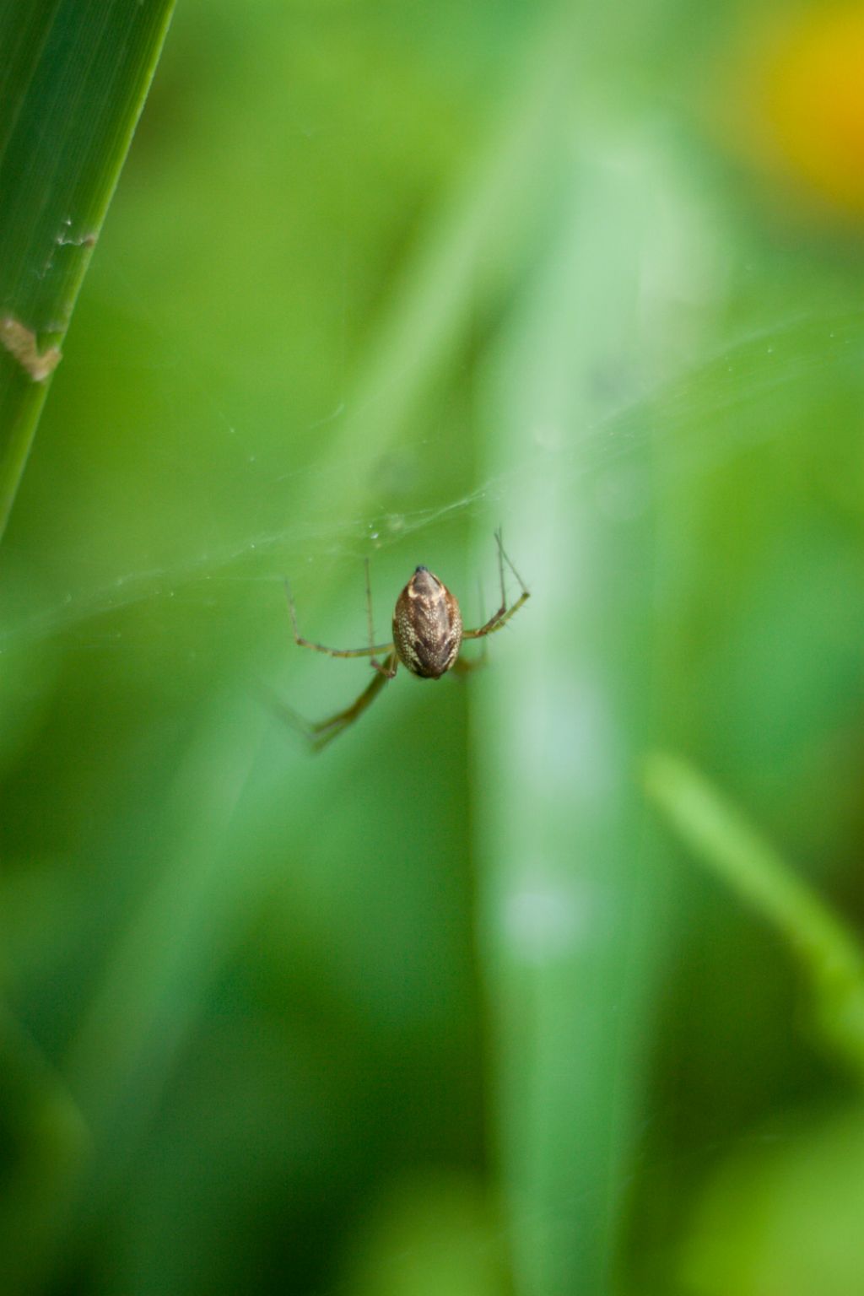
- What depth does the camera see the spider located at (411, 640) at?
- roughly 2.2 in
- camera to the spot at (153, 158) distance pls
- roughly 2.3 in
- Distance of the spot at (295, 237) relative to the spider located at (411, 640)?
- roughly 0.7 in
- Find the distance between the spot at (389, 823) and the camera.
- roughly 2.3 in
